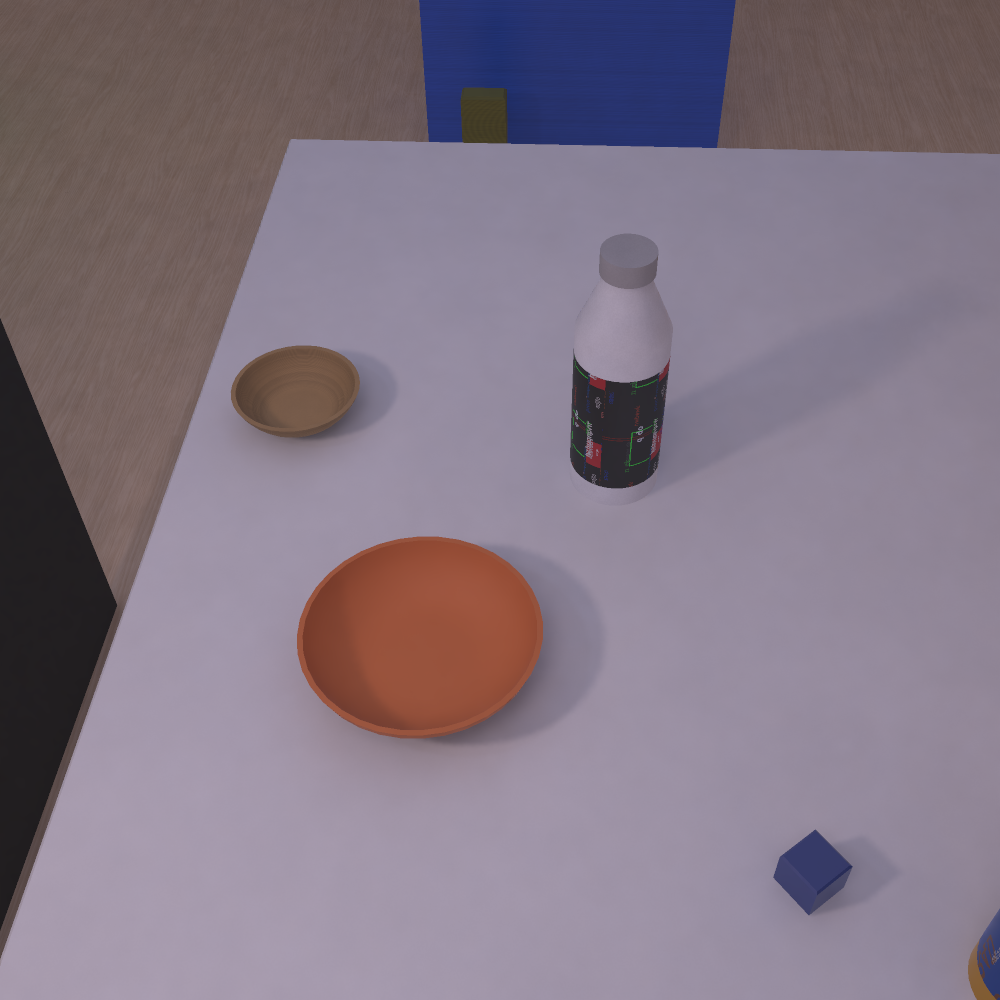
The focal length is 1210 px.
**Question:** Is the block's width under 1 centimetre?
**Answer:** no

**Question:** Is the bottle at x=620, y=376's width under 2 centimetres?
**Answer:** no

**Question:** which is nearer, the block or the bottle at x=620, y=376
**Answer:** block

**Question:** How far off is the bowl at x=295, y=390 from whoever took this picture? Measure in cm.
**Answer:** 79.2

